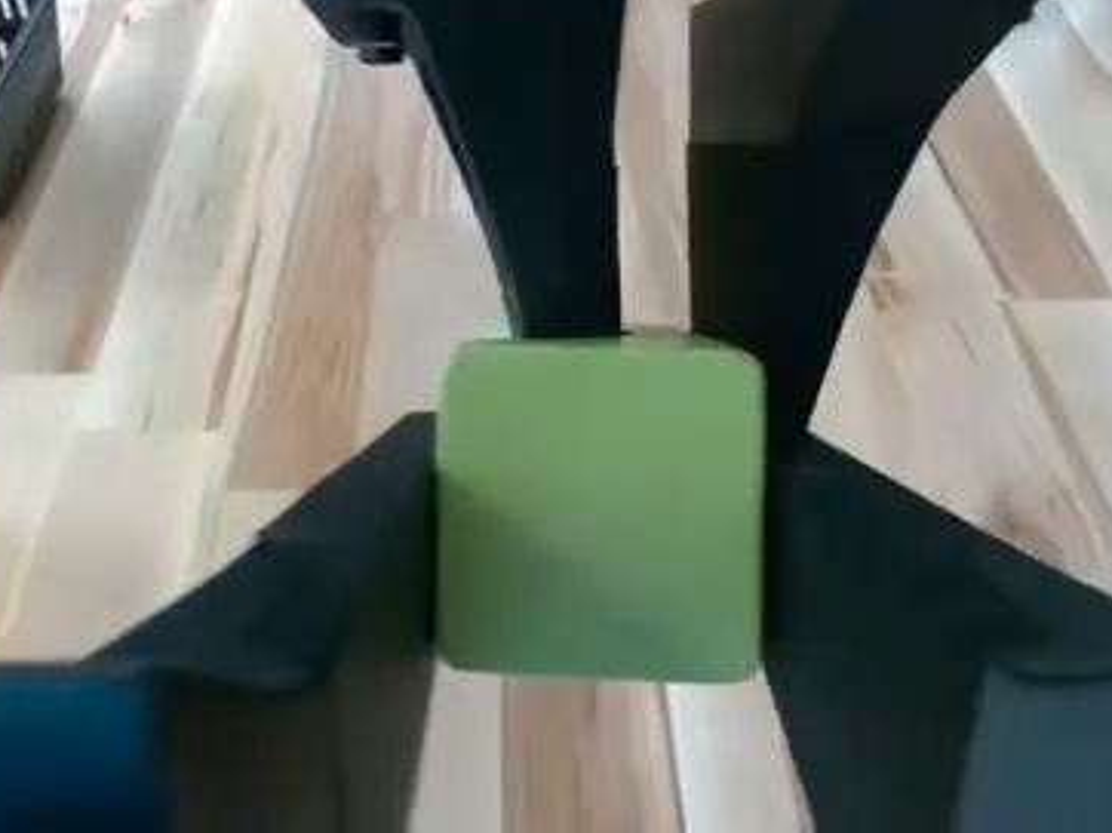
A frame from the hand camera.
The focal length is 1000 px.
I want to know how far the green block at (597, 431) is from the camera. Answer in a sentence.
The green block at (597, 431) lies at roughly 3.5 inches from the camera.

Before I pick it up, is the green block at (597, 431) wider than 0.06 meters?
nope

